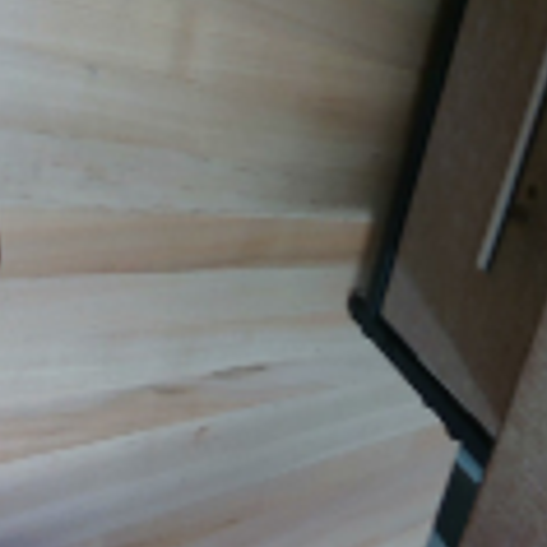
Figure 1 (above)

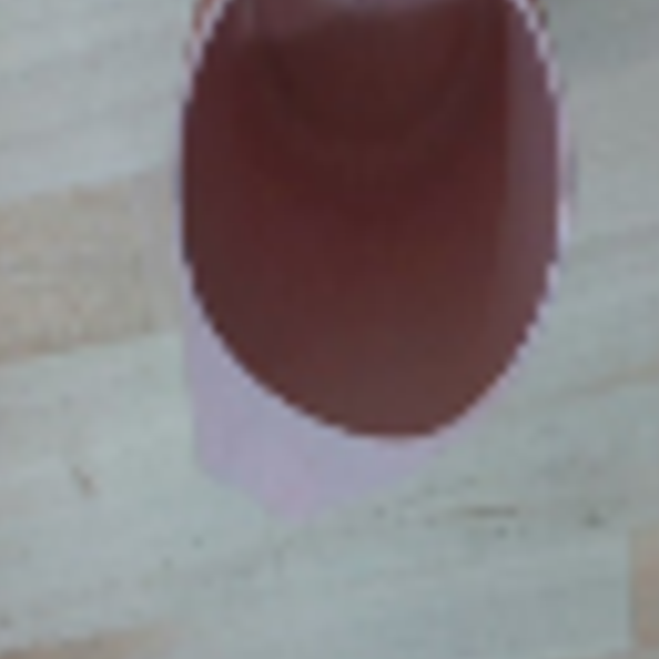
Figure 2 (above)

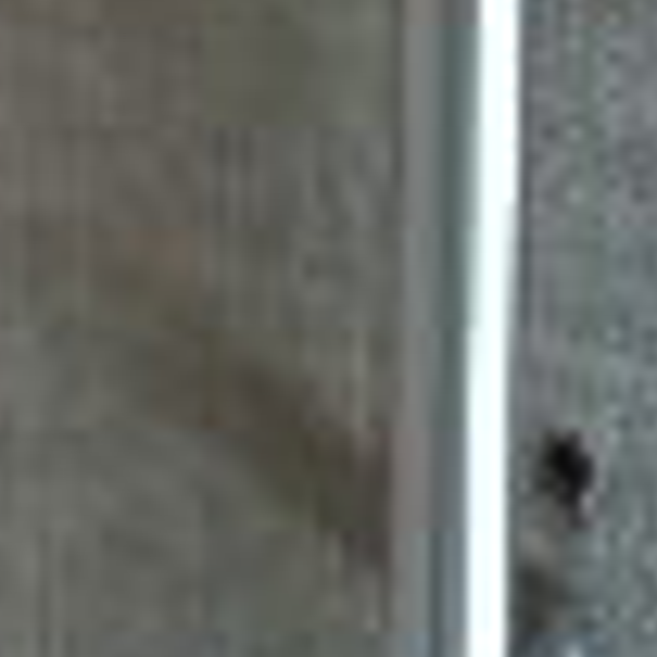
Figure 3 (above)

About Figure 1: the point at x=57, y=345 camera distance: 36.9 centimeters
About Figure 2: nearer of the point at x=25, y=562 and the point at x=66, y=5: the point at x=66, y=5
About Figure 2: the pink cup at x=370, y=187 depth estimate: 29.7 centimeters
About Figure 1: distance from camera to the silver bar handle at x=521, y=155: 42.0 centimeters
